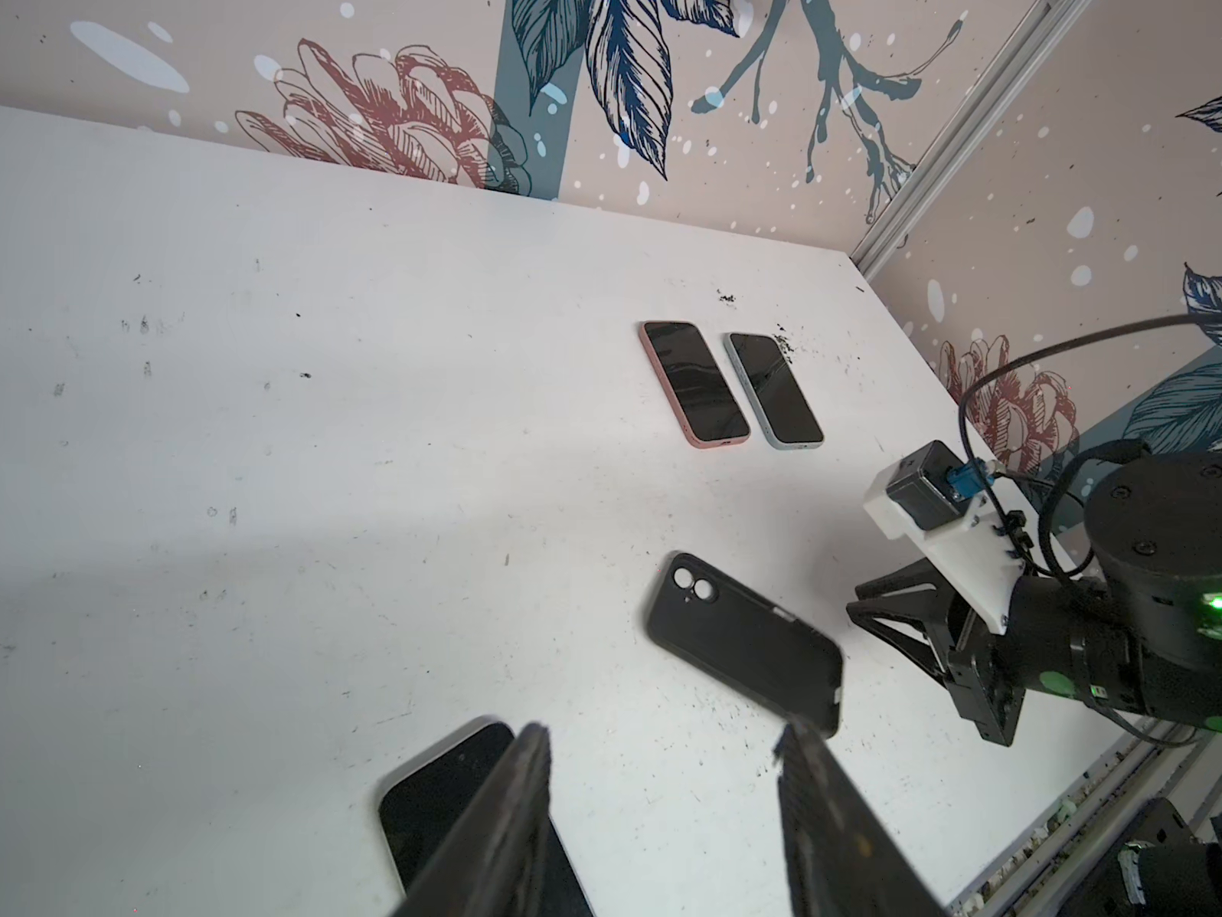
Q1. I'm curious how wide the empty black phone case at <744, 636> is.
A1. 7.5 centimeters

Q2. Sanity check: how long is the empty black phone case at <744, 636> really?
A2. 16.7 centimeters

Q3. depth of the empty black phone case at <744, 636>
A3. 39.2 centimeters

